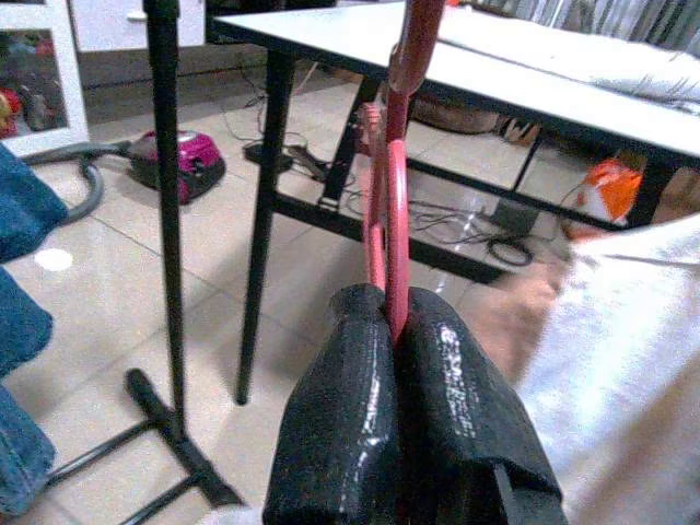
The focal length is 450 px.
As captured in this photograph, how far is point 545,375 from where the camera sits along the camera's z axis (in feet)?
0.633

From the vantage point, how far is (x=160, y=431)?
2.495 ft

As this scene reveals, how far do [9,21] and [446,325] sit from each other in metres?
1.453

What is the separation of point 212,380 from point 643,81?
2.876 ft

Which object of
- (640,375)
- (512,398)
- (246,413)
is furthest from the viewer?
(246,413)

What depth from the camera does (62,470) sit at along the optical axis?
664 mm

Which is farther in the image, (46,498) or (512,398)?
(46,498)

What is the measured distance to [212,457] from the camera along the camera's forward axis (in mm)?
746

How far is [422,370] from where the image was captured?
0.067 metres

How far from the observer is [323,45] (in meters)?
0.453

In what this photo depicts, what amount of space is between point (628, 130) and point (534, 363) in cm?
34.1

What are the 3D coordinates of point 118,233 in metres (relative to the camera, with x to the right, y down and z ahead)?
(-0.601, -0.070, 1.125)

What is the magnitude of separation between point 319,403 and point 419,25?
0.207 ft

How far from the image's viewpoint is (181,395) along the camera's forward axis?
2.171ft

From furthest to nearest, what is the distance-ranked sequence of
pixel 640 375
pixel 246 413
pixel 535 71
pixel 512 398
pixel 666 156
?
pixel 246 413 > pixel 535 71 > pixel 666 156 > pixel 640 375 > pixel 512 398

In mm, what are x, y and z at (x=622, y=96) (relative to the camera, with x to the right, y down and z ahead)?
(373, -228, 612)

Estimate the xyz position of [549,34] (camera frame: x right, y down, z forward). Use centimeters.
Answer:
(34.0, -39.4, 76.7)

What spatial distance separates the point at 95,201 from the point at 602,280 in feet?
4.234

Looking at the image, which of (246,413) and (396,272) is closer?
(396,272)

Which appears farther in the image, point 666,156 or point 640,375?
point 666,156

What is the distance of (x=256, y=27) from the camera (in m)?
0.455

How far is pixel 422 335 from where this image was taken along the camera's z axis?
2.83 inches

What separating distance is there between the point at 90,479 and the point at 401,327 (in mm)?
806
